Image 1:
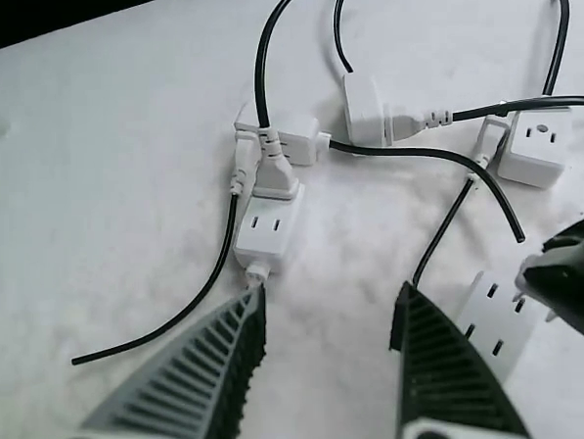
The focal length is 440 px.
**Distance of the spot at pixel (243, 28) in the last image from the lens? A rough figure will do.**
Depth: 12 in.

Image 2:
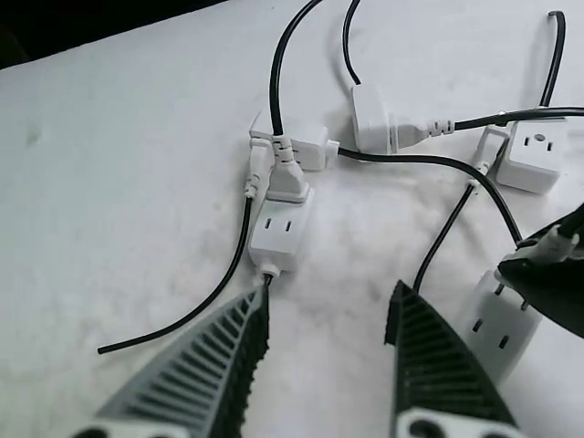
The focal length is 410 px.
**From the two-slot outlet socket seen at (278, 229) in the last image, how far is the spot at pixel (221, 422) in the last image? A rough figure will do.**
Roughly 5 in.

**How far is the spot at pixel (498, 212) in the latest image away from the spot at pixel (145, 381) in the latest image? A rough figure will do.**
Around 8 in, point to point.

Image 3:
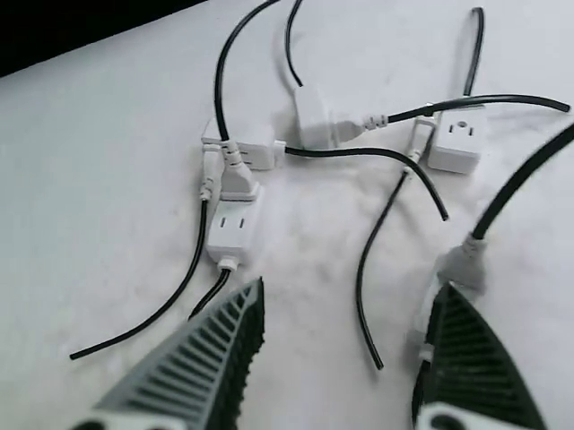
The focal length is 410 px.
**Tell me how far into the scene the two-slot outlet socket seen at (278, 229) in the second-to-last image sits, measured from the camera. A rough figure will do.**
Its depth is about 8 in.

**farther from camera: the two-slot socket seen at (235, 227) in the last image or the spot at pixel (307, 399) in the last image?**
It's the two-slot socket seen at (235, 227) in the last image.

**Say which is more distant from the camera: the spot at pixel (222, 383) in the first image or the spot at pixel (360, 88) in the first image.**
The spot at pixel (360, 88) in the first image lies farther out.

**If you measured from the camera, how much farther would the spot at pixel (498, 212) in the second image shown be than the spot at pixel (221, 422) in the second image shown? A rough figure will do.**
That's about 5 in.

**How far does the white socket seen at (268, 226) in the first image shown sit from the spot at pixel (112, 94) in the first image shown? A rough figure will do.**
Straight line: 6 in.

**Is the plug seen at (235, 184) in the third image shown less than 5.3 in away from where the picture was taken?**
no

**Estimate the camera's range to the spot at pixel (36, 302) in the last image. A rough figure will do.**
Maybe 9 in.

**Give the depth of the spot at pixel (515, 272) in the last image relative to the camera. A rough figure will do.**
Roughly 8 in.

